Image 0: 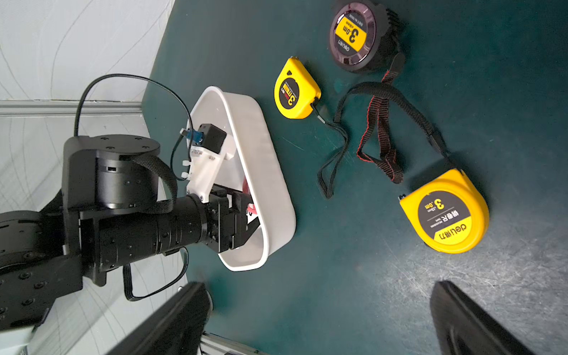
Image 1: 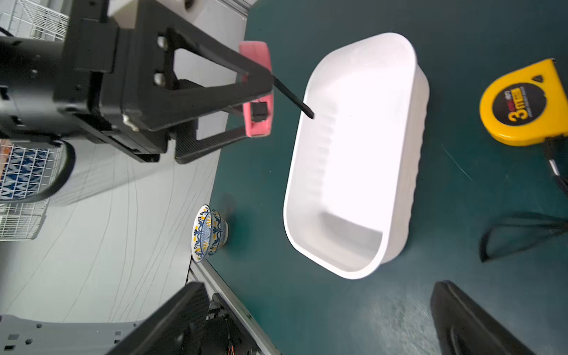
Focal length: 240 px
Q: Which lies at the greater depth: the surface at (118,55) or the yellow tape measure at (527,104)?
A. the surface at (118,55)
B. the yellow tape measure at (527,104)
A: B.
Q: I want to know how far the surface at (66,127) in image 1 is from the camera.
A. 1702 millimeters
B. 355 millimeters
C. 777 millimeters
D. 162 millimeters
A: D.
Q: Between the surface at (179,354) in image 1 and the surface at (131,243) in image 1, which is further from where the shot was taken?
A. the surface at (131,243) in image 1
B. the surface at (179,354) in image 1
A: A.
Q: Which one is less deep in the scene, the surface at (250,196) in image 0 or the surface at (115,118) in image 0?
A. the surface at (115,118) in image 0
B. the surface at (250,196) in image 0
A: B.
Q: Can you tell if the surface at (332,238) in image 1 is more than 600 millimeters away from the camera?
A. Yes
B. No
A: B.
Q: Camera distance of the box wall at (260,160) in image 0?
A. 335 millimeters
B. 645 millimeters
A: A.
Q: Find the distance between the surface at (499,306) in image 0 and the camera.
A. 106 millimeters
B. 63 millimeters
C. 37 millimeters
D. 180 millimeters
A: D.
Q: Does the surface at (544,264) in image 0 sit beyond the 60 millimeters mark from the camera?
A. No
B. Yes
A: B.
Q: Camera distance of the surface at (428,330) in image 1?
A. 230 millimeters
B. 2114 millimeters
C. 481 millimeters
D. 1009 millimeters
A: A.
